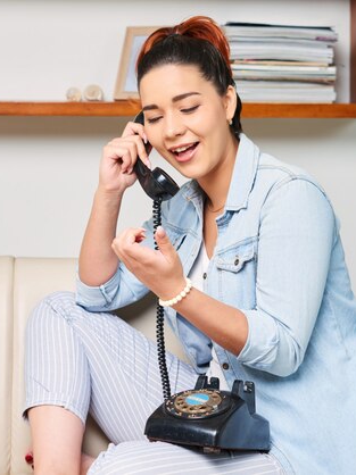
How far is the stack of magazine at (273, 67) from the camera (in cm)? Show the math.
Opposite edges: (231, 62), (335, 62)
Real size ≈ 25.8 cm
Apparent size = 335 − 231 = 104 px
Focal length ≈ 940 px
Depth = focal length × real size ÷ apparent size = 940 × 25.8 ÷ 104 = 233.2 cm
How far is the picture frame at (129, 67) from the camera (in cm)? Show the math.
Opposite edges: (143, 26), (120, 100)
Real size ≈ 19.7 cm
Apparent size = √((143 − 120)² + (100 − 26)²) = 77 px
Depth = focal length × real size ÷ apparent size = 940 × 19.7 ÷ 77 = 240.5 cm
